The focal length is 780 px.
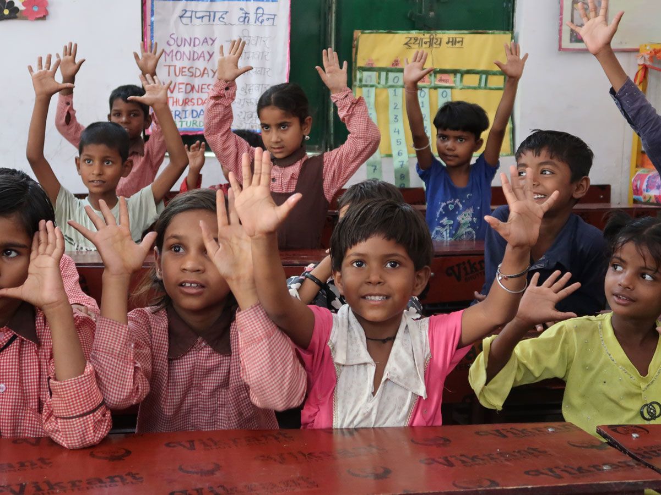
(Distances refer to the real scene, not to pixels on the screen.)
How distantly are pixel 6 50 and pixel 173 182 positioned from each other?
8.74ft

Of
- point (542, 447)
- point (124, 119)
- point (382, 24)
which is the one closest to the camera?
point (542, 447)

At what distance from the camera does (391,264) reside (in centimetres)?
154

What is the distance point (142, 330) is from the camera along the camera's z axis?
1562mm

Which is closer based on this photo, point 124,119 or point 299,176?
point 299,176

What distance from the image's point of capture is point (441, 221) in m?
3.64

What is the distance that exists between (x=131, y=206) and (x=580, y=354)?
6.68ft

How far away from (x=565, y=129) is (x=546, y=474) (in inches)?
210

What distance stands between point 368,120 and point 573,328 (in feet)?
5.90

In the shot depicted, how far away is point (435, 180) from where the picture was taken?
3703mm

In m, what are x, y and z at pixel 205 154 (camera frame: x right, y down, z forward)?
(-0.89, -0.66, 5.50)

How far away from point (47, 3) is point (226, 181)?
1700 millimetres

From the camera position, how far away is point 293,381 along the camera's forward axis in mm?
1349

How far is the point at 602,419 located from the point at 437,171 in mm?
2111

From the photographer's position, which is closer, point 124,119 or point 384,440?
point 384,440

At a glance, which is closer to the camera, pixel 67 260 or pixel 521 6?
pixel 67 260

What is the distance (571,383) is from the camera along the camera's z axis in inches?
70.1

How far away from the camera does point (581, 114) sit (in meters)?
6.00

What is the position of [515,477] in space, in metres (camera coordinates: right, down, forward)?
(0.25, 0.31, 1.05)

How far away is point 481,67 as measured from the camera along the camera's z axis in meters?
5.80

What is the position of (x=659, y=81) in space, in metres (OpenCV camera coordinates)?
(2.49, -1.26, 6.00)

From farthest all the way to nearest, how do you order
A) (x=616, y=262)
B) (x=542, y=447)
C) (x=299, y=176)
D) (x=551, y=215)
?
(x=299, y=176) > (x=551, y=215) > (x=616, y=262) > (x=542, y=447)

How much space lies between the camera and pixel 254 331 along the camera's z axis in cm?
133
